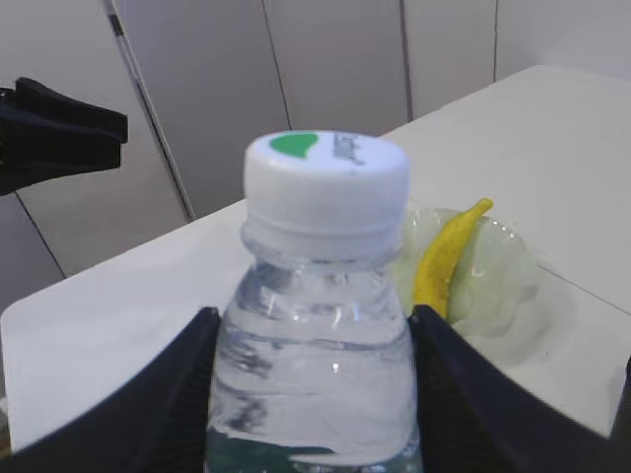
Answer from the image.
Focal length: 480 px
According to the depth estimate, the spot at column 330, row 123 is 169.5 cm from the camera.
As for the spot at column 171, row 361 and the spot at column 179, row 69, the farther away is the spot at column 179, row 69.
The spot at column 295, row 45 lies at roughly 152.6 cm from the camera.
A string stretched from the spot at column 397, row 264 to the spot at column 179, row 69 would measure 99.5 cm.
